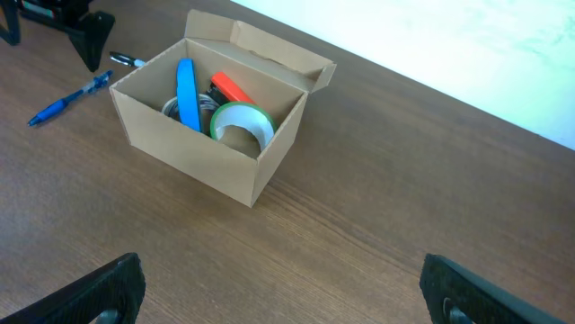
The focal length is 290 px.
I'd like the distance from the camera to the surface at (381, 54). (Unit: inches) Just the number. Answer: 24.4
Measure the straight-line distance from the surface at (381, 54) to the surface at (489, 192). (Unit: inches) Just the number. Answer: 13.4
Does the surface at (489, 192) lie beyond 36 in of the camera? Reply YES or NO. Answer: NO
Let me check the distance from the surface at (460, 301) to the surface at (540, 125). (Unit: inches) Just the number. Answer: 26.9
How far does the surface at (369, 223) lie from the point of view of this shot in inches? Just the number. Answer: 15.5
